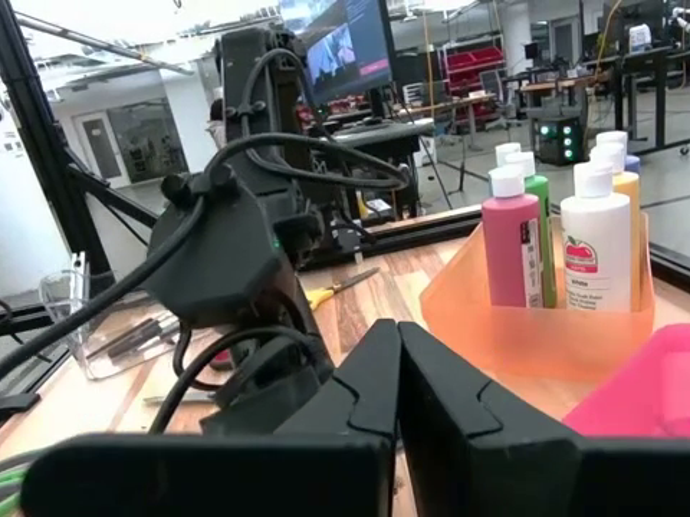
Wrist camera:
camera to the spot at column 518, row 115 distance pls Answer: 477.0 cm
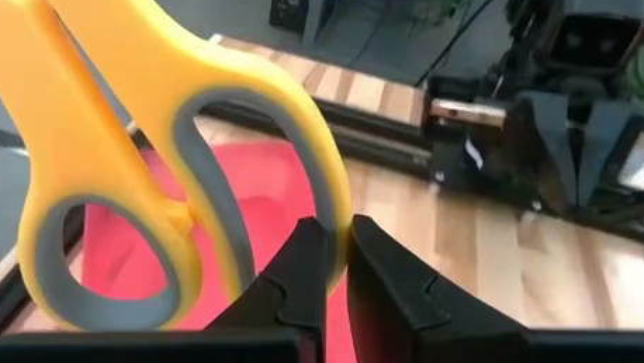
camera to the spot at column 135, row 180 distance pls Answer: 9.7 cm
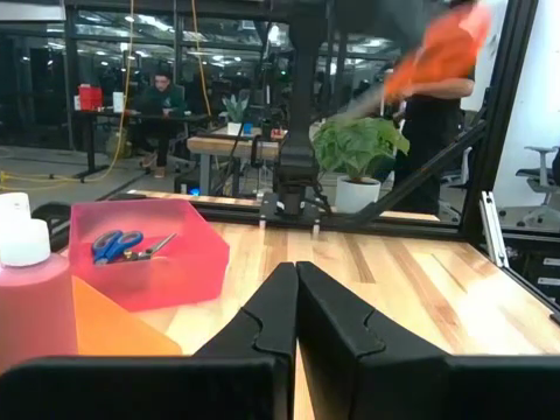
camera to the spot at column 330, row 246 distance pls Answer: 68.7 cm
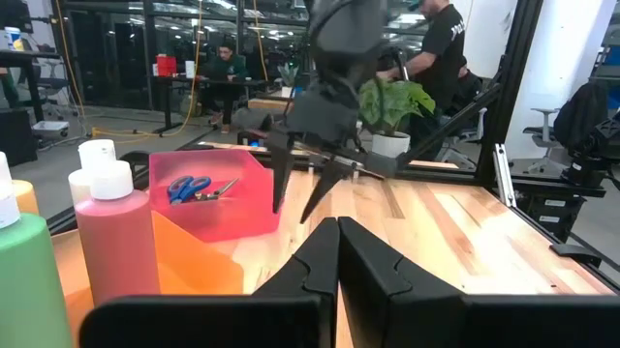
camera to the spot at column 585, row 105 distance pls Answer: 266.9 cm
